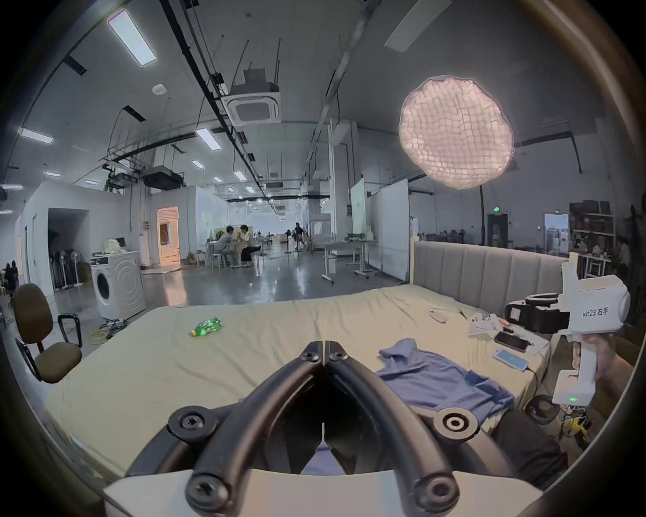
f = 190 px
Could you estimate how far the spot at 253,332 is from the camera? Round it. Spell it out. Eighty-one centimetres
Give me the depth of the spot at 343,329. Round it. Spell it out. Eighty-four centimetres
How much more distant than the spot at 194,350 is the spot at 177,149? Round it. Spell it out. Four hundred thirty-eight centimetres
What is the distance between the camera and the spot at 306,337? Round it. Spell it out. Seventy-seven centimetres
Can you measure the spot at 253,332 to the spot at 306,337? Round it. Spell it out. Twenty-five centimetres
